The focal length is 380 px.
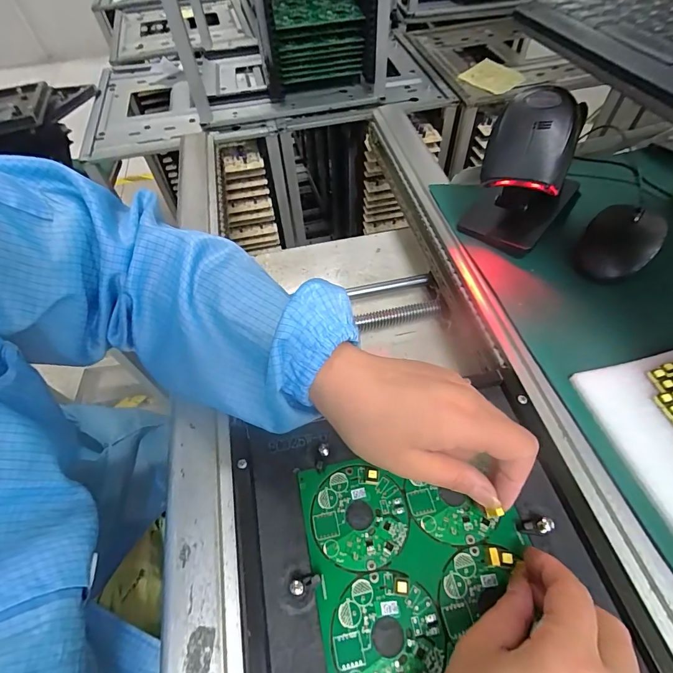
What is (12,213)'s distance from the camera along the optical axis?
230mm

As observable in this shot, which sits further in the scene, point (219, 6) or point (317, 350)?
point (219, 6)

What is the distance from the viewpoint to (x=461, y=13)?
2.952 ft

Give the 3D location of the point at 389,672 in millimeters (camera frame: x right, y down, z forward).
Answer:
(30, 194, 218)

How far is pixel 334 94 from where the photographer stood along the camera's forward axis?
67.0cm

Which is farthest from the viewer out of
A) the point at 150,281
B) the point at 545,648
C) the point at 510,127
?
the point at 510,127

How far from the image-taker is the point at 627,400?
11.46 inches

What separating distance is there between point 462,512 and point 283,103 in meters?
0.683

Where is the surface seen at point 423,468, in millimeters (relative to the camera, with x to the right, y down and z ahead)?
(52, 79, 224)

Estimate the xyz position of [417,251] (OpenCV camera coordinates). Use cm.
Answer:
(11.5, -12.2, 53.9)

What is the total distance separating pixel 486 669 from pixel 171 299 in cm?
28.7

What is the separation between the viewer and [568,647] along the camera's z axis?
0.162 meters

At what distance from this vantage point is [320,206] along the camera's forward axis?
145.7 cm

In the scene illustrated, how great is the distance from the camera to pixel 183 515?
0.262 metres

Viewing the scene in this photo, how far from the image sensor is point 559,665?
15.7 cm

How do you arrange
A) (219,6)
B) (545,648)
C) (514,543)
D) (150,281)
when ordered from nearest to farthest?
(545,648) < (514,543) < (150,281) < (219,6)

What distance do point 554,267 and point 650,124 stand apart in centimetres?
26.5

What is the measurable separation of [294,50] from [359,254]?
1.179 feet

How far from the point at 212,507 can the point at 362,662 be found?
0.132 m

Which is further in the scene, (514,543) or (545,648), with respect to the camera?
(514,543)

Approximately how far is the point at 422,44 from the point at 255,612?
3.377 feet

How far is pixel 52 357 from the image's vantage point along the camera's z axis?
0.309 metres

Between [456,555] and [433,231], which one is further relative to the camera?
[433,231]
